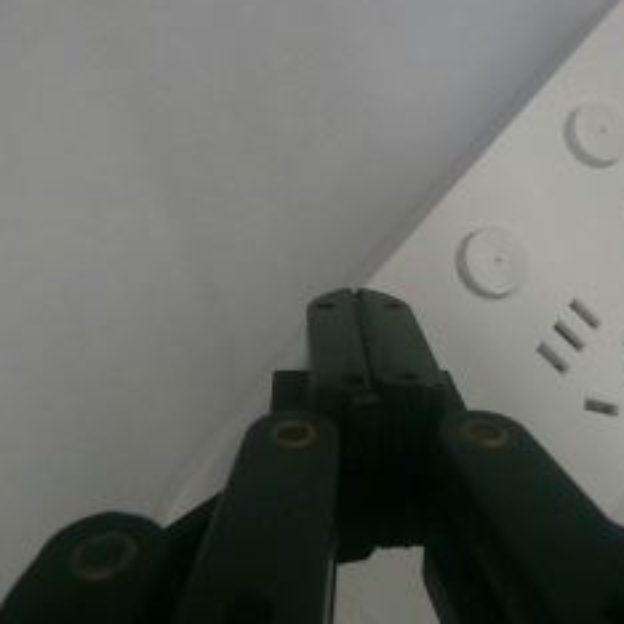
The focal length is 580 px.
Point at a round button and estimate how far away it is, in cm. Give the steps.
Position in the image: (489, 257)
Edge pixels: (492, 228), (492, 297)
Span in the image = 297 - 228 = 69 px
Actual span ≈ 1.5 cm
Distance from the camera = focal length · actual span / span in the image = 580 · 1.5 / 69 = 12.6 cm
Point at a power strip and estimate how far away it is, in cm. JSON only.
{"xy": [577, 270], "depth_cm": 12.6}
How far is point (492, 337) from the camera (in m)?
0.118
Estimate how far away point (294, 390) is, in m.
0.084
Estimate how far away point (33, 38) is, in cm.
14.4
